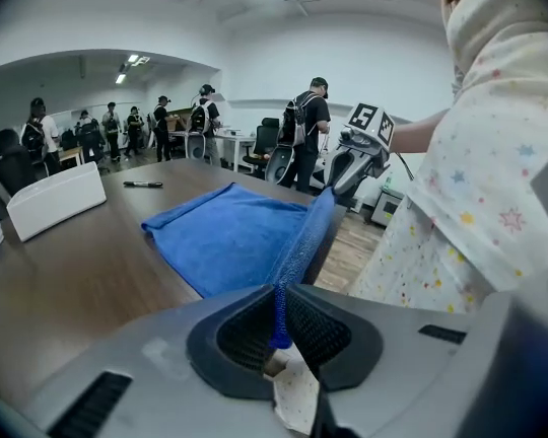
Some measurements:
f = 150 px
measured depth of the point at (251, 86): 2.23 meters
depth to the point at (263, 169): 2.73 meters
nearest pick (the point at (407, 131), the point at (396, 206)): the point at (407, 131)
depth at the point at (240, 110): 2.62 meters
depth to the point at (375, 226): 1.81 meters
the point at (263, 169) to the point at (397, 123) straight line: 2.26 meters
